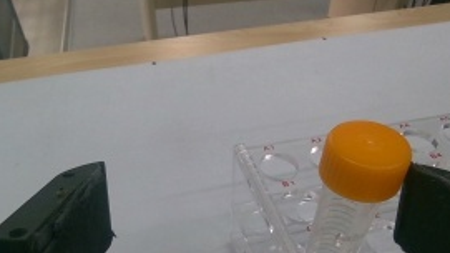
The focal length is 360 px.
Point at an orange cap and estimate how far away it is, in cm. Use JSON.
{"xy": [366, 158], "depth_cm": 8.6}
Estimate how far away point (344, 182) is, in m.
0.09
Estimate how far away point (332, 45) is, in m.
0.41
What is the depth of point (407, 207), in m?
0.09
